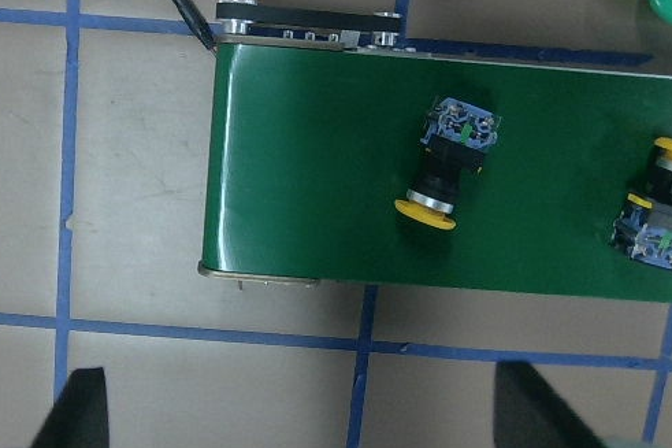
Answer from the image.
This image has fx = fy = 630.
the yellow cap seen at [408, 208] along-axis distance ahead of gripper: 236 millimeters
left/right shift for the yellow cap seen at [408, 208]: right: 87 millimeters
